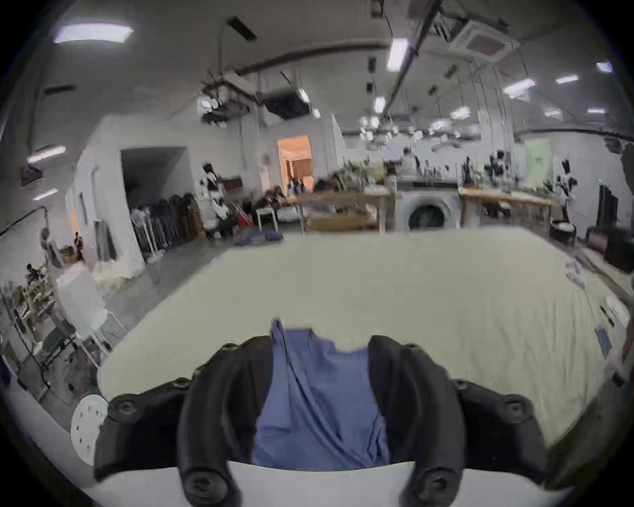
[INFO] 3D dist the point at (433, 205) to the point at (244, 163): 5.9 m.
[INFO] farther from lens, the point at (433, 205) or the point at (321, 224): The point at (321, 224).
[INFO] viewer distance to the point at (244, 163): 5.6 m.
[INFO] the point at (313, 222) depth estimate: 2.0 m.
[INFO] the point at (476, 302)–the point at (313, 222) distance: 1.8 m.
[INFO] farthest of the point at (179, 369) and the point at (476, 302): The point at (476, 302).
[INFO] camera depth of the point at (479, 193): 1.3 m.
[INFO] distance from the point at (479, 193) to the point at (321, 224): 1.6 m.
